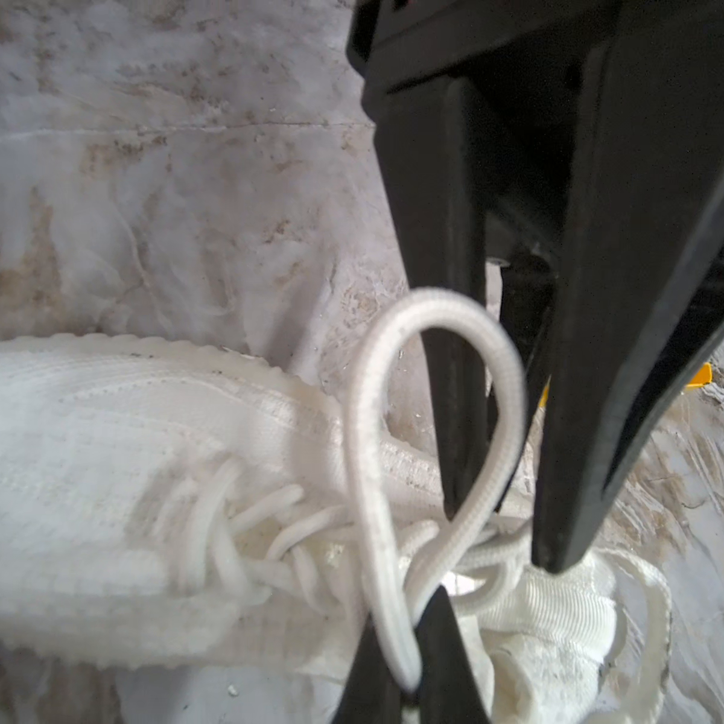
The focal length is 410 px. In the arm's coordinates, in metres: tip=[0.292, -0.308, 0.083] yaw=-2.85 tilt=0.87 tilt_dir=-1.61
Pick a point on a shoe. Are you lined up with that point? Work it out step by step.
Shoe: pixel (94, 493)
Going straight down, the gripper lands at: (345, 577)
Gap right in the image ≈ -0.071 m
Gap up in the image ≈ 0.023 m
Image right, in the arm's axes = (cos(yaw), sin(yaw)) = (cos(-2.85), sin(-2.85)) = (-0.958, -0.287)
Image up, in the arm's axes = (-sin(yaw), cos(yaw)) = (0.287, -0.958)
Move = gap right * image right + gap up * image up = -0.071 * (-0.958, -0.287) + 0.023 * (0.287, -0.958) = (0.075, -0.002) m
New position = tip + move = (0.292, -0.308) + (0.075, -0.002) = (0.367, -0.310) m
Distance to move = sqrt(0.075^2 + (-0.002)^2) = 0.075 m
Lined up (within 0.02 m)? 0.075 >= 0.02, so no
